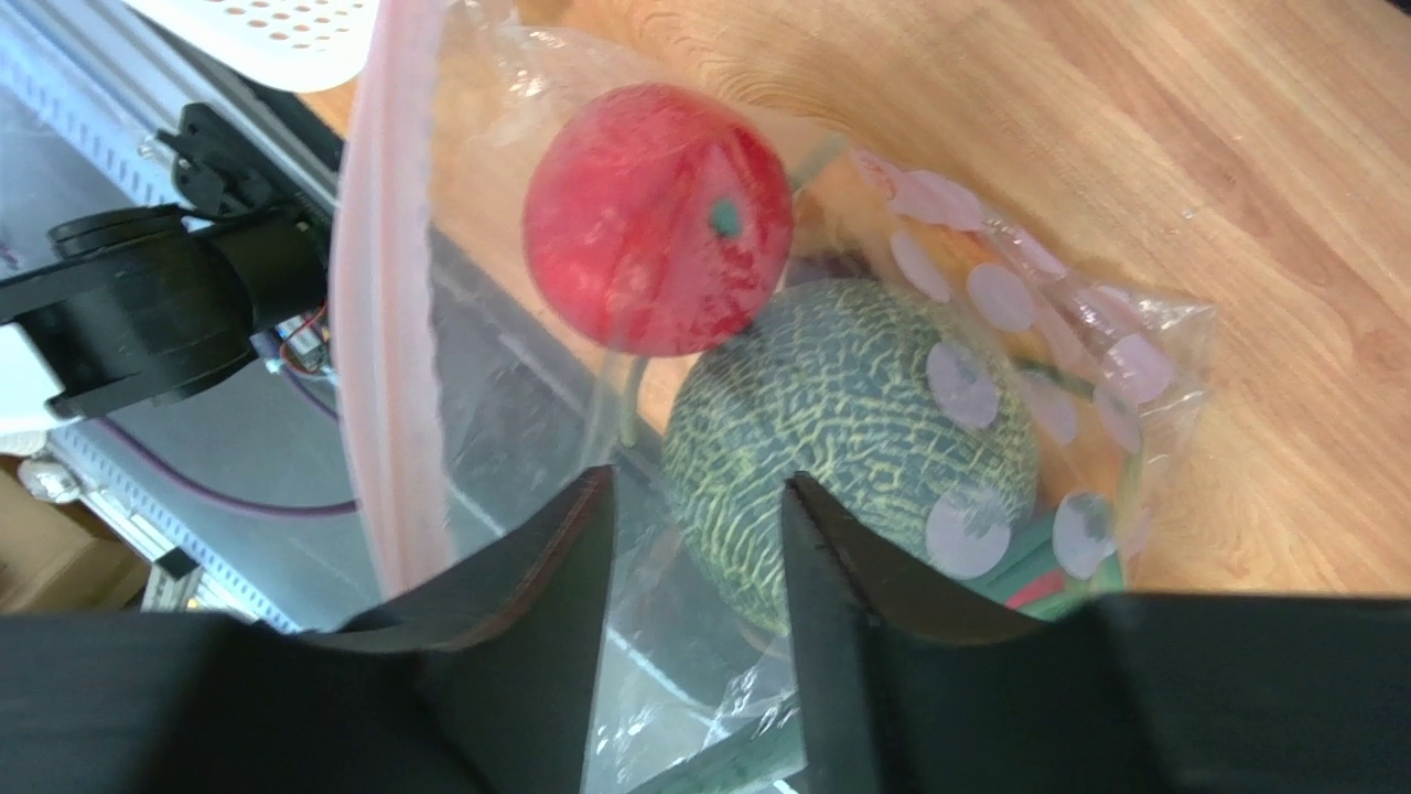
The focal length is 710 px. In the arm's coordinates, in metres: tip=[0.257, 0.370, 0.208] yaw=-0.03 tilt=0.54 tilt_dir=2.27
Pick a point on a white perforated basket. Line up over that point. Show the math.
White perforated basket: at (291, 42)
Spot straight below the gripper: (861, 240)
Offset right in the image ≈ -0.218 m
Offset up in the image ≈ 0.079 m
Image right, in the arm's axes = (cos(yaw), sin(yaw)) = (cos(-0.03), sin(-0.03)) = (1.000, -0.030)
Image up, in the arm's axes = (-sin(yaw), cos(yaw)) = (0.030, 1.000)
Move = offset right × image right + offset up × image up = -0.218 × (1.000, -0.030) + 0.079 × (0.030, 1.000) = (-0.216, 0.086) m
Goal = tip + move = (0.257, 0.370) + (-0.216, 0.086) = (0.041, 0.456) m
Distance to move = √((-0.216)² + 0.086²) = 0.232 m
Lined up to begin with (within 0.02 m)? 0.232 ≥ 0.02, so no
